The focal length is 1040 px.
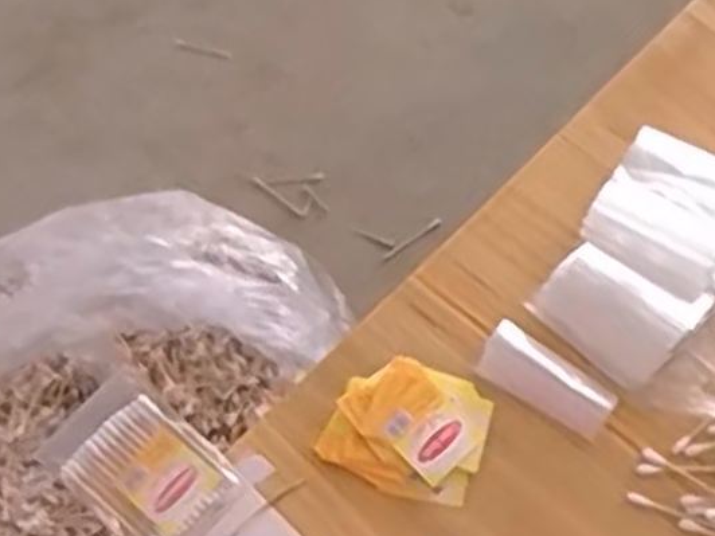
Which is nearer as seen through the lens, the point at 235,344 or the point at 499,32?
the point at 235,344

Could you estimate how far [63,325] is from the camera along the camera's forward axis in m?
0.867

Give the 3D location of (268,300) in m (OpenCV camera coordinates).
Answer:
(-0.076, 0.028, 0.886)

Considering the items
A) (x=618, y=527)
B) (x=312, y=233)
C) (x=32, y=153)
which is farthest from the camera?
(x=32, y=153)

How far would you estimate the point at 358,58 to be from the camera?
1179mm

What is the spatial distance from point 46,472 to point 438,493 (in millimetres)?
487

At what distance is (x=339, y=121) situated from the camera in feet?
3.759

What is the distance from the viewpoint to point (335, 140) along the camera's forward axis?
113.7 cm

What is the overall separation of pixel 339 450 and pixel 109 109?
2.573 feet

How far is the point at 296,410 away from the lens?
516 mm

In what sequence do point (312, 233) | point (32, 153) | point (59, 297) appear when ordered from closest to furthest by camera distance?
1. point (59, 297)
2. point (312, 233)
3. point (32, 153)

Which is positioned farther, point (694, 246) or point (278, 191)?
point (278, 191)

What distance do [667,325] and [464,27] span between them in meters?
0.771

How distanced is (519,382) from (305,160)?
0.647 metres

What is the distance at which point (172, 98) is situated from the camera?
3.767 ft

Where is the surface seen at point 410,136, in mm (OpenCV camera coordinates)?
(58, -145, 1151)

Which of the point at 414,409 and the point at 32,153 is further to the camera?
the point at 32,153

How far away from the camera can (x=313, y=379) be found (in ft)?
1.715

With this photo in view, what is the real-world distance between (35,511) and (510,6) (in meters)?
0.766

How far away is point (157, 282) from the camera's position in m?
0.863

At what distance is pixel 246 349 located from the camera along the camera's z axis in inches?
35.80

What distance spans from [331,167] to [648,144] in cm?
61.2

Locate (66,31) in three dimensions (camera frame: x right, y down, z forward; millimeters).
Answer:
(-351, -286, 1248)
